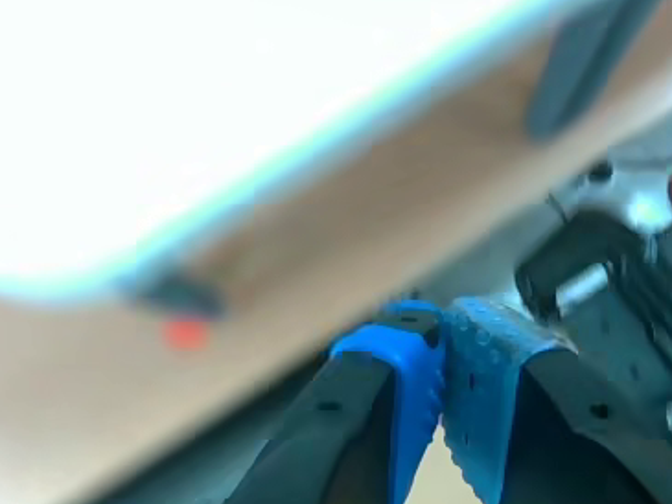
Can you tell how far the spot at 6,486 is from the camera? Round it.
Roughly 17 in.
the depth at the spot at 302,464? Round it.
It's roughly 3 in from the lens.
Which of the spot at 39,210 and the spot at 652,129 is the camera farther from?
The farther one is the spot at 652,129.
Could you estimate how far the spot at 312,151 is from the camera? Round it.
About 9 in from the camera.
Quick one: depth of the spot at 188,479? Round it.
Roughly 24 in from the viewpoint.
Estimate the distance from the camera to the spot at 385,206. Round it.
Somewhere near 18 in.
Q: distance between the spot at 188,479 and the spot at 6,486? Round it.
~8 in
